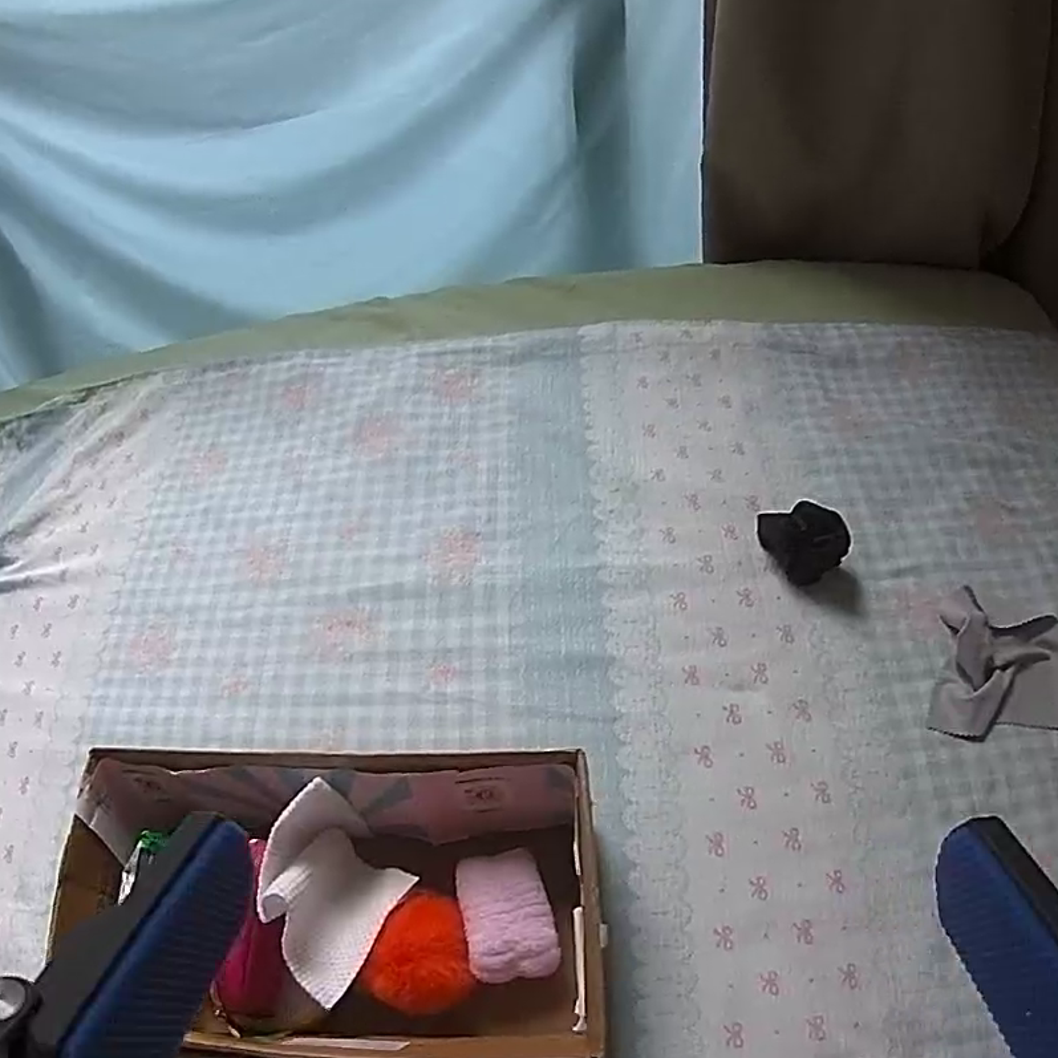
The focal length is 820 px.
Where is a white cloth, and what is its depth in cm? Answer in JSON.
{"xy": [329, 908], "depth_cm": 42.6}
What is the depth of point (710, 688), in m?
0.55
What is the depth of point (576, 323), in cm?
79.0
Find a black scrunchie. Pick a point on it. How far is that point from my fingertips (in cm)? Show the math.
Where the fingertips would meet: at (594, 819), depth: about 12.9 cm
Black scrunchie: at (805, 539), depth: about 56.8 cm
Ahead = object depth - fingertip depth = 56.8 - 12.9 = 43.9 cm
Right of the fingertips: about 15.4 cm
Down from the fingertips: about -7.6 cm
Distance = sqrt(ahead^2 + right^2 + down^2) = sqrt(43.9^2 + 15.4^2 + (-7.6)^2) = 47.1 cm
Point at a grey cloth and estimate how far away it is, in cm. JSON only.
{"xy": [997, 669], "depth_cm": 51.9}
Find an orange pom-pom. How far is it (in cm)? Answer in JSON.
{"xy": [422, 951], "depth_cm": 40.4}
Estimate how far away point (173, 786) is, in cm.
45.2
